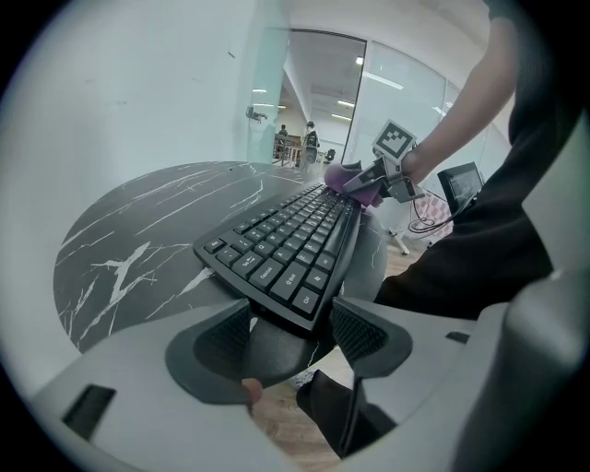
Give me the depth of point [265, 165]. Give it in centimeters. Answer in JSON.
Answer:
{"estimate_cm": 61.7}
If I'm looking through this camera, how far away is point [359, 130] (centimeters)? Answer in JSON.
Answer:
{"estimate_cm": 135.5}
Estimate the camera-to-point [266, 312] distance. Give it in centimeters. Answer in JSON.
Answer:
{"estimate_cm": 9.3}
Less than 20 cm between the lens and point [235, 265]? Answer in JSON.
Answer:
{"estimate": true}
